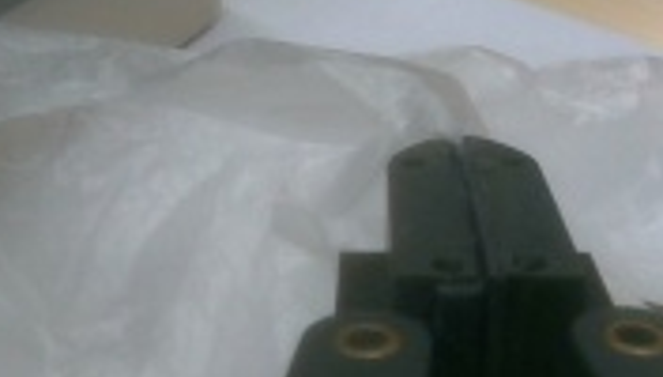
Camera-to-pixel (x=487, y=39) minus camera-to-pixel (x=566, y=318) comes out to 0.344 m.
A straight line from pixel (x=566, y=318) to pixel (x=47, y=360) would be 0.242 m long.
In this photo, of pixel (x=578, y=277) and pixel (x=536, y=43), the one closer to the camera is pixel (x=578, y=277).
